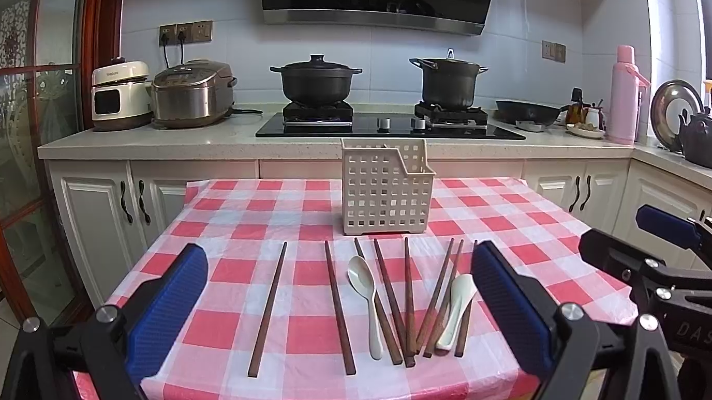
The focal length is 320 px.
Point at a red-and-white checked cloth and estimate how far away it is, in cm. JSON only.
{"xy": [202, 391], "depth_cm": 20.9}
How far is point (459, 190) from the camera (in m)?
0.722
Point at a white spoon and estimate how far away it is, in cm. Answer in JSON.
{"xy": [360, 274], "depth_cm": 40.6}
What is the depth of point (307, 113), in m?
0.966
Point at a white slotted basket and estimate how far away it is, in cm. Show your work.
Pixel: (386, 174)
Edge pixels: (342, 187), (432, 186)
Size in the image = sqrt((432 - 342)**2 + (187 - 186)**2) = 90 px
Physical size ~ 14.3 cm
Depth = focal length * physical size / size in the image = 320 * 14.3 / 90 = 50.8 cm
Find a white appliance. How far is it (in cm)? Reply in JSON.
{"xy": [121, 104], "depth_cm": 90.0}
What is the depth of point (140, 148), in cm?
72.6
